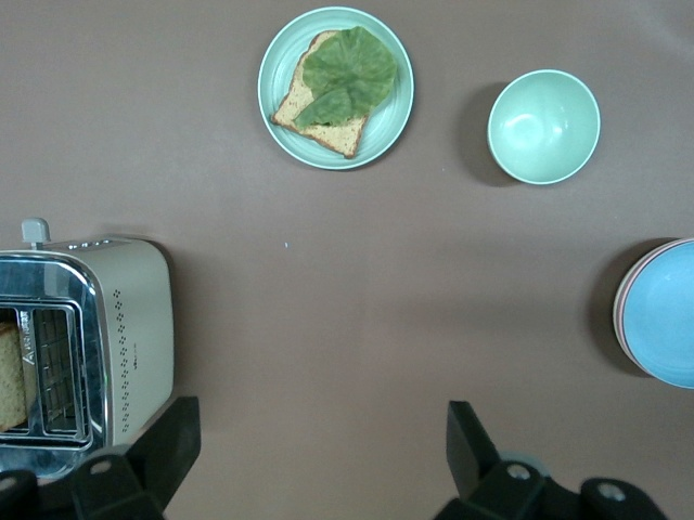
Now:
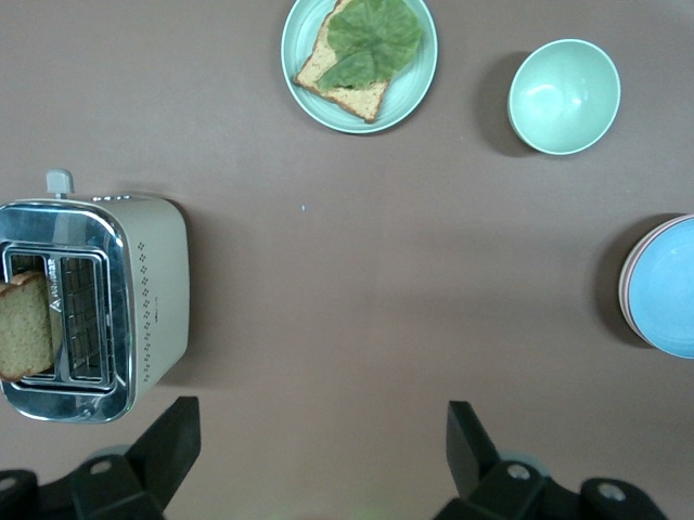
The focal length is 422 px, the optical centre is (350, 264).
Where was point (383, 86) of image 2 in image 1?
[361, 121]
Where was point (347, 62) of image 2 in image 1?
[323, 99]
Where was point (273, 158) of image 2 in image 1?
[254, 197]
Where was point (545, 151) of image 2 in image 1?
[529, 181]
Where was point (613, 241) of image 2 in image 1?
[604, 267]
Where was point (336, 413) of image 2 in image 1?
[328, 454]
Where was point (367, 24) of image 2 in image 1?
[342, 62]
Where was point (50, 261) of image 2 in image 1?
[22, 313]
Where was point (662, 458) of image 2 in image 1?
[672, 494]
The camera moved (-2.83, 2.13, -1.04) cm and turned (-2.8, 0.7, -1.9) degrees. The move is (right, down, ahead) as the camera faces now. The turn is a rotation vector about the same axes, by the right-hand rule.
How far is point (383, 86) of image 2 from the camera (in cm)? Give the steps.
Match in image 1: (361, 121)
Lens distortion: small
Corrected for the turn = (361, 121) rotated by (2.8, -0.7, 1.9) degrees = (361, 98)
Disparity in x = 361 - 383 = -22 px
Pixels from centre = 361 - 350 = 11 px
Depth = (focal length * move right - pixels from centre * move ahead) / disparity = (422 * (-2.83) - 11 * (-1.04)) / (-22) = (-1194.26 - (-11.44)) / (-22) = -1182.82 / (-22) = 53.8 cm
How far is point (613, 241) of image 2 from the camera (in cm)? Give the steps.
Match in image 1: (604, 267)
Lens distortion: small
Corrected for the turn = (604, 267) rotated by (2.8, -0.7, 1.9) degrees = (597, 255)
Disparity in x = 597 - 613 = -16 px
Pixels from centre = 597 - 350 = 247 px
Depth = (focal length * move right - pixels from centre * move ahead) / disparity = (422 * (-2.83) - 247 * (-1.04)) / (-16) = (-1194.26 - (-256.88)) / (-16) = -937.38 / (-16) = 58.6 cm
